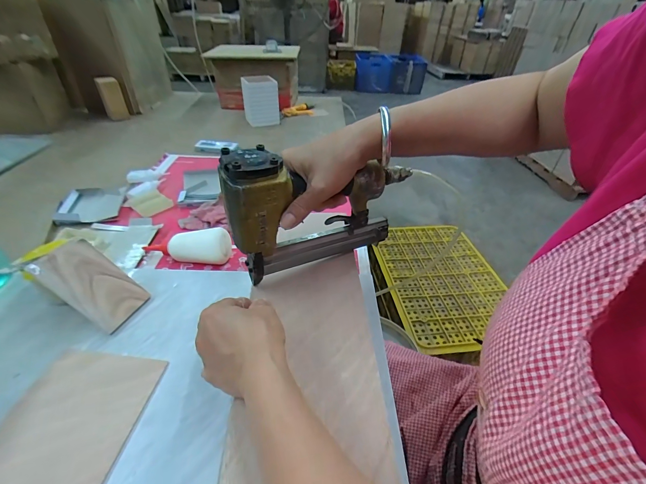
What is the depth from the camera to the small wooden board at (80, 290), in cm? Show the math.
Edges: (41, 246), (133, 314)
True span parallel to the image plane: about 15.9 cm
Span in the image = sqrt((133 - 41)^2 + (314 - 246)^2) = 114 px
Focal length: about 310 px
Depth = focal length * true span / span in the image = 310 * 15.9 / 114 = 43.2 cm
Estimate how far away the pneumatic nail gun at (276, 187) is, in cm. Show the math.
Edges: (218, 173), (413, 173)
True span parallel to the image plane: about 23.8 cm
Span in the image = 413 - 218 = 195 px
Depth = focal length * true span / span in the image = 310 * 23.8 / 195 = 37.8 cm
